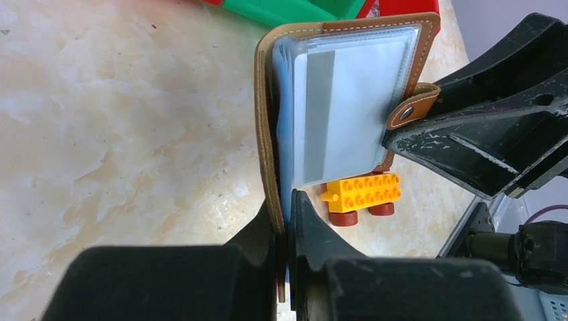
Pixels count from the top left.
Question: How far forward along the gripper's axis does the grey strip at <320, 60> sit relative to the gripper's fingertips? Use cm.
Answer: 2.3

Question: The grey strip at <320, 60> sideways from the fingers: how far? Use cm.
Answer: right: 1.3

